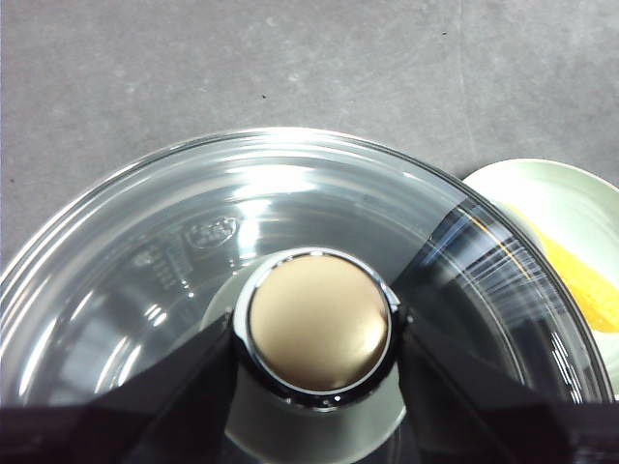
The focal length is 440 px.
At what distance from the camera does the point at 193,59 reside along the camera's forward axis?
0.427 m

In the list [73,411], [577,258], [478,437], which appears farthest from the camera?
[577,258]

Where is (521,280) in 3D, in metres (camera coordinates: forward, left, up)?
(0.186, -0.087, -0.020)

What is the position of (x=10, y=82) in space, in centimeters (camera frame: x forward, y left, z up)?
(40.3, 28.2, 13.8)

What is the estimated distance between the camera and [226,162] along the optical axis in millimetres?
200

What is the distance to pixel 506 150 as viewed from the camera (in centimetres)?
41.0

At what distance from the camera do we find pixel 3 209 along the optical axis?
34.4 cm

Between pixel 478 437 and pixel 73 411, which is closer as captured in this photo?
pixel 73 411

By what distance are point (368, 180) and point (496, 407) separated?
0.139m

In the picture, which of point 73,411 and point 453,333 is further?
point 453,333

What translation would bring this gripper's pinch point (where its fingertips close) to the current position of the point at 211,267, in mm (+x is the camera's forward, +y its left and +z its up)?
(79, 51, 10)

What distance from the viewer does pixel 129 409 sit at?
7.7cm

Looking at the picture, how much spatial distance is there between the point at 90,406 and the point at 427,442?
0.078 metres

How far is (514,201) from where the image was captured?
0.381 m

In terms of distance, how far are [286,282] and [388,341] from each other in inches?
1.25

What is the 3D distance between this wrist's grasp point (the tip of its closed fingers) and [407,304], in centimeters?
8.4

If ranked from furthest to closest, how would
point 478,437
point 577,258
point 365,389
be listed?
point 577,258 > point 365,389 > point 478,437

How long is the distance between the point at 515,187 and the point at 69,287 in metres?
0.347

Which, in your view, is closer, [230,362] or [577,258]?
[230,362]

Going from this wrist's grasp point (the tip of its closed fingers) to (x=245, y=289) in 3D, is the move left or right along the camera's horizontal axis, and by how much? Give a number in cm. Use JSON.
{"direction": "left", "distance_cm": 2.0}

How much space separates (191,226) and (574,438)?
174 mm

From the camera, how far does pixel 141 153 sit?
14.65 inches

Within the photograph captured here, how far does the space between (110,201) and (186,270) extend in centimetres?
4.6

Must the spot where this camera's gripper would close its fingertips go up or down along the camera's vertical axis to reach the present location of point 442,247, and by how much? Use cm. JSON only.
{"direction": "up", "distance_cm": 2.0}

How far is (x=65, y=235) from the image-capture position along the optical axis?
0.580 feet

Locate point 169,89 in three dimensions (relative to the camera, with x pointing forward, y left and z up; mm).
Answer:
(407, 136, 132)

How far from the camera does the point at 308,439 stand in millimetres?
119
